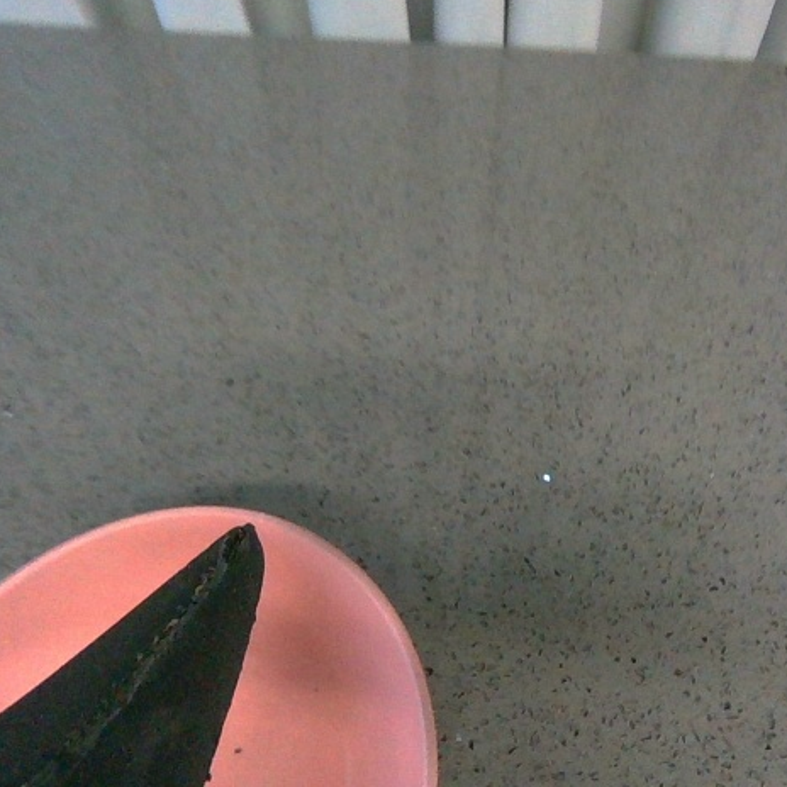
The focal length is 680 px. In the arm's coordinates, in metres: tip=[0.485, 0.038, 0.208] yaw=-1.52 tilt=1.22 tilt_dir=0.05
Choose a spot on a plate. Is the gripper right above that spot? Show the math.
Plate: pixel (329, 709)
Going straight down, the gripper lands at: (482, 757)
Error right in the picture: about -0.050 m
Error up in the picture: about 0.013 m
Picture right, in the arm's axes = (cos(yaw), sin(yaw)) = (cos(-1.52), sin(-1.52)) = (0.051, -0.999)
Picture up, in the arm's axes = (-sin(yaw), cos(yaw)) = (0.999, 0.051)
Move = error right * picture right + error up * picture up = -0.050 * (0.051, -0.999) + 0.013 * (0.999, 0.051) = (0.010, 0.051) m
Target = tip + move = (0.485, 0.038) + (0.010, 0.051) = (0.495, 0.089) m
Length of the move = sqrt(0.010^2 + 0.051^2) = 0.052 m
Lined up (within 0.02 m)? 0.052 >= 0.02, so no
